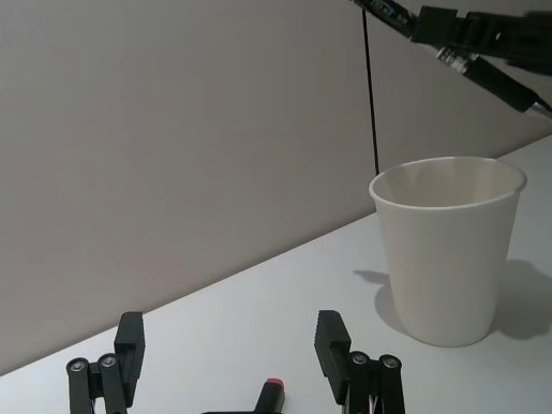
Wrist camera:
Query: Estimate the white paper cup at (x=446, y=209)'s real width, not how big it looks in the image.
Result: Roughly 7.4 cm.
